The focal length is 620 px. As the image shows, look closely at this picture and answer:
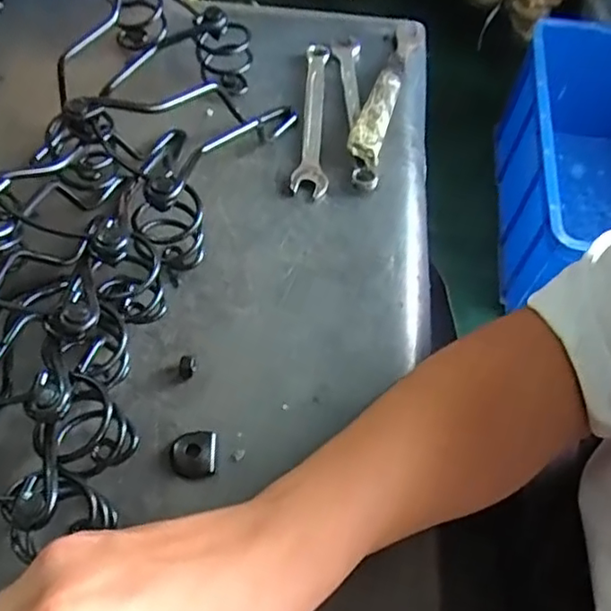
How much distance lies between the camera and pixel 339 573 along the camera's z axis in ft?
0.860

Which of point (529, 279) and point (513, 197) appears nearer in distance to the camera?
point (529, 279)

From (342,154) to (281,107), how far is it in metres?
0.078

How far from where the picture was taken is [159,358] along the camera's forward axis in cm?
39.2

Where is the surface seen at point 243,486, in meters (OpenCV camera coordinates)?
(-0.036, 0.103, 0.358)

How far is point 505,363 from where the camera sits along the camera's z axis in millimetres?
362

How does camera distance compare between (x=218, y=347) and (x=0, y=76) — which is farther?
(x=0, y=76)

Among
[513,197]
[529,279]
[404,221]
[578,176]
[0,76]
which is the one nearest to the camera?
[404,221]

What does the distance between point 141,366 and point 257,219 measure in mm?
136

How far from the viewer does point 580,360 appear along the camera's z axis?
353 mm

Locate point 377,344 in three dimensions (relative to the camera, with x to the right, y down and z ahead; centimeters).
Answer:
(4.6, 2.5, 40.3)

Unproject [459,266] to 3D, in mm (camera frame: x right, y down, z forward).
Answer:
(333, -84, 1353)

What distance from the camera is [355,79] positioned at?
1.673 ft

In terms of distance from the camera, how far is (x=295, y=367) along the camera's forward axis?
1.285ft

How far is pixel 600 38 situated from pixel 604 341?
1192 mm

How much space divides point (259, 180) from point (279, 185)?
15 mm

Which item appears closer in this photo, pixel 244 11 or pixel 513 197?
pixel 244 11

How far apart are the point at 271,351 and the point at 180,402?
65mm

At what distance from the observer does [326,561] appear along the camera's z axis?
26.0cm

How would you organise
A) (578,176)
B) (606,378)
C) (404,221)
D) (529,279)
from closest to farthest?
1. (606,378)
2. (404,221)
3. (529,279)
4. (578,176)

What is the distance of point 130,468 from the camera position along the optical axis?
35.8 cm

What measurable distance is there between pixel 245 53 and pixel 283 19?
9.1 cm

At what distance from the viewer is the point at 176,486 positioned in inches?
13.98
